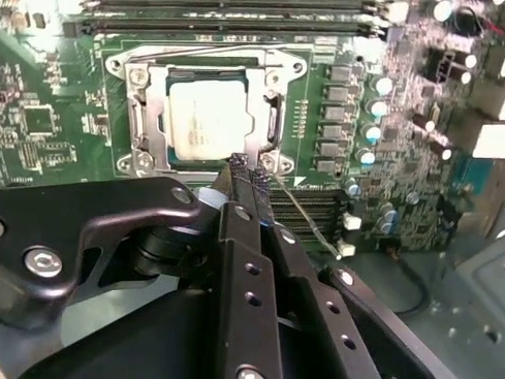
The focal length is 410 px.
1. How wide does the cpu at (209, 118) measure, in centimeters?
5 cm
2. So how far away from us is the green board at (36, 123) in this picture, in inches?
9 in
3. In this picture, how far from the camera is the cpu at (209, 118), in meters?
0.22 m
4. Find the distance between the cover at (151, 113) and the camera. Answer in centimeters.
22 cm
